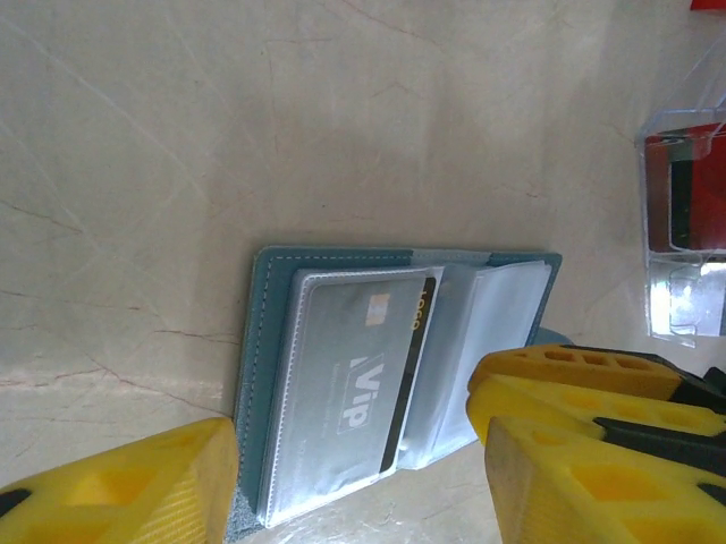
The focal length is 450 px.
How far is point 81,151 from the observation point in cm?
9.3

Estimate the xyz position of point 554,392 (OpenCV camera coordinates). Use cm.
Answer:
(5.6, 3.4, 12.5)

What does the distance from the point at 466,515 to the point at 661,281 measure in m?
0.205

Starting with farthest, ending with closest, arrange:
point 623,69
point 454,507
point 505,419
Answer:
point 454,507
point 623,69
point 505,419

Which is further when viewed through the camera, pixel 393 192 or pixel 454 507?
pixel 454 507

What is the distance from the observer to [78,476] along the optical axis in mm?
67

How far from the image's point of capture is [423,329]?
168 mm

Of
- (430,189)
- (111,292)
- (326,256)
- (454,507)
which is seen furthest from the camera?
(454,507)

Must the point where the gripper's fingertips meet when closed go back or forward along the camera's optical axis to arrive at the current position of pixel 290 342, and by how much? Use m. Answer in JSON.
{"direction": "forward", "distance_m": 0.044}

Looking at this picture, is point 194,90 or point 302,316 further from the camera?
point 302,316

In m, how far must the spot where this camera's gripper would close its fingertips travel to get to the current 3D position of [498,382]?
0.057

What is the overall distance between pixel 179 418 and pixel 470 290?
4.47 inches

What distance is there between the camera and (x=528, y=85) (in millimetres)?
168

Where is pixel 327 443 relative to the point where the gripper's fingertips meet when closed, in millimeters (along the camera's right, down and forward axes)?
(-11, 26, 66)

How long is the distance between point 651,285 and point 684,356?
19.6 centimetres

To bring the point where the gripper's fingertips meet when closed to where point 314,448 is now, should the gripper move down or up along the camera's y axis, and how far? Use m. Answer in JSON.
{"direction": "down", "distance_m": 0.026}

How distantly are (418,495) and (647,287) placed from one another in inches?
8.68

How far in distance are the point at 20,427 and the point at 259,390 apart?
2.34 inches

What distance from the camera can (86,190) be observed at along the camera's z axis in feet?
0.317

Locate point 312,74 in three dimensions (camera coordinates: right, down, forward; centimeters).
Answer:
(-1.2, -5.3, 11.7)

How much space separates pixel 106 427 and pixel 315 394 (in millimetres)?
62

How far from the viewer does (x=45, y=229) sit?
9.5 centimetres

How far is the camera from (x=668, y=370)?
5.70 inches

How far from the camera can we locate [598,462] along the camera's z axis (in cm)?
7.0

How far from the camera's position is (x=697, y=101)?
233mm

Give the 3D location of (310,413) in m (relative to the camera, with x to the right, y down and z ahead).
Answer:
(-0.016, 0.047, 0.150)
